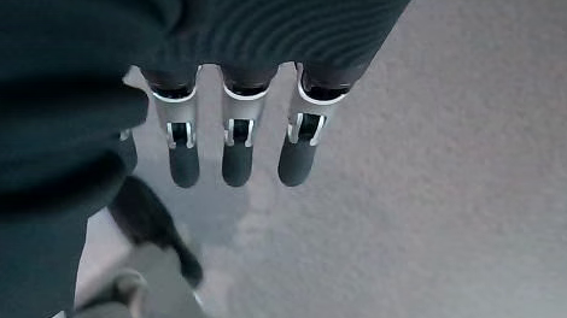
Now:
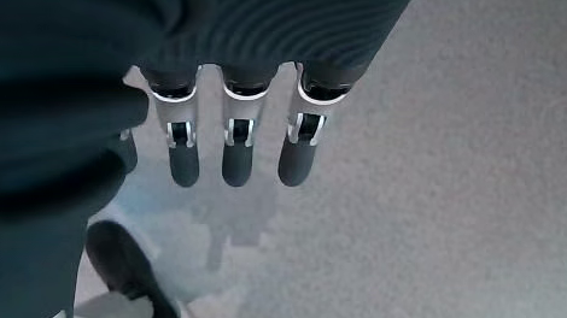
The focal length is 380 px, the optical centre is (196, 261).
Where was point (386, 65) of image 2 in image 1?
[408, 21]
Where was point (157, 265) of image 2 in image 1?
[176, 220]
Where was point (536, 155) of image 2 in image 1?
[547, 114]
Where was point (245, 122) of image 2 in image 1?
on the gripper
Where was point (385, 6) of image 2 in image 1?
on the gripper
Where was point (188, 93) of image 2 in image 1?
on the gripper
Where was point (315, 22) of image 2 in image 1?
on the gripper
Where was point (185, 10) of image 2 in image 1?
on the gripper
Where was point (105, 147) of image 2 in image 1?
on the gripper
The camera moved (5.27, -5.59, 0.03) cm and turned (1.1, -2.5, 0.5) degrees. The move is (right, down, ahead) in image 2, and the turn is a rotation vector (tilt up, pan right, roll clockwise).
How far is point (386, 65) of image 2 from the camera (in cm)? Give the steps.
In image 1: (408, 21)
Lens distortion: small
Without the rotation = (408, 21) rotated by (-1.1, 2.5, -0.5) degrees = (425, 23)
Parallax in y = 23 − 65 = -42 px
Pixels from centre = 23 − 261 = -238 px
Depth = (focal length × move down − pixels from centre × move ahead) ÷ parallax = (380 × (-5.59) − (-238) × 0.03) ÷ (-42) = (-2124.2 − (-7.14)) ÷ (-42) = -2117.06 ÷ (-42) = 50.4 cm
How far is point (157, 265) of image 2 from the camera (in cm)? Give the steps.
In image 1: (176, 220)
Lens distortion: small
Without the rotation = (176, 220) rotated by (-1.1, 2.5, -0.5) degrees = (192, 228)
Parallax in y = 228 − 265 = -37 px
Pixels from centre = 228 − 261 = -33 px
Depth = (focal length × move down − pixels from centre × move ahead) ÷ parallax = (380 × (-5.59) − (-33) × 0.03) ÷ (-37) = (-2124.2 − (-0.99)) ÷ (-37) = -2123.21 ÷ (-37) = 57.4 cm
